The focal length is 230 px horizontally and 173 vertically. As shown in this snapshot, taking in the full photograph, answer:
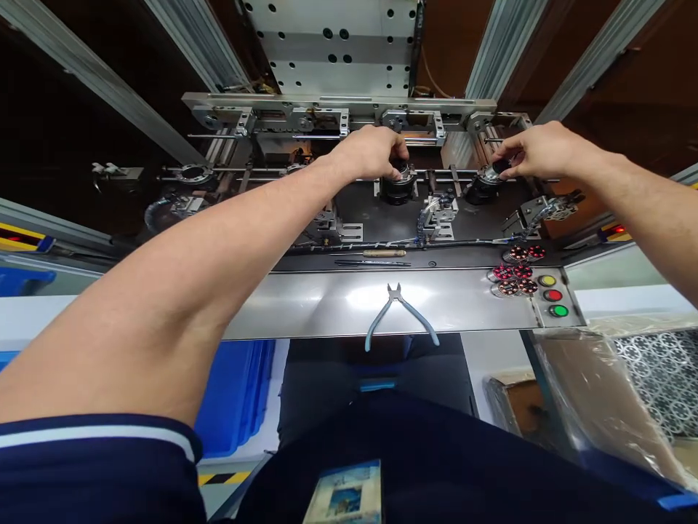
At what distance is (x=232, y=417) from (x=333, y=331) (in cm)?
54.9

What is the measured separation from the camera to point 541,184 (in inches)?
17.09

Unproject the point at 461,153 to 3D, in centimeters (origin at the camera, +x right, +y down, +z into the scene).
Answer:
(50.4, -64.4, 94.3)

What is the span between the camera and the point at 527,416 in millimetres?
721

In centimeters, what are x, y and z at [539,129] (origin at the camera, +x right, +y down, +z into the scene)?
(25.8, -24.0, 26.5)

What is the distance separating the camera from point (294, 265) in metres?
0.453

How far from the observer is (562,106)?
433 millimetres

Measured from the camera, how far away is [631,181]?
7.21 inches

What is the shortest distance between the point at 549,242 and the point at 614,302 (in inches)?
25.89

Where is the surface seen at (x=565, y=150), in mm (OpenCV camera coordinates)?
(269, -185, 235)

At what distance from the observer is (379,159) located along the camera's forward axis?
29.9 centimetres

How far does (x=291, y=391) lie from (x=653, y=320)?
2.698 ft

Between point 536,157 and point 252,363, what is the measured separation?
44.76 inches

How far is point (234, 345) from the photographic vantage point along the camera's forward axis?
2.883 feet

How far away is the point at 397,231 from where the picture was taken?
0.468 meters

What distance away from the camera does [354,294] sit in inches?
26.85
